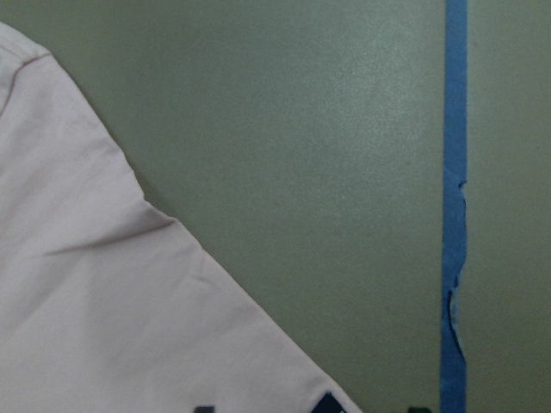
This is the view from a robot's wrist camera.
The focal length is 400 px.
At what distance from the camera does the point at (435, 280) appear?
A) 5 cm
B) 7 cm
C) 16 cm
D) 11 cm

C

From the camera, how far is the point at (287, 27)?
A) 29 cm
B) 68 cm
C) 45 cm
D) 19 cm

D

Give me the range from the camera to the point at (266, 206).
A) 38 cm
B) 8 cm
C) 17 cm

C

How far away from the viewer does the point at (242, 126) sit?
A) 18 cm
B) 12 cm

A

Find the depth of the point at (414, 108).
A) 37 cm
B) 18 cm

B

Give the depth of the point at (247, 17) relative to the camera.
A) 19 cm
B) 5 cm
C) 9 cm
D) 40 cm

A

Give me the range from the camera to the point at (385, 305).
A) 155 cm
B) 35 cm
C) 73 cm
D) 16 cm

D

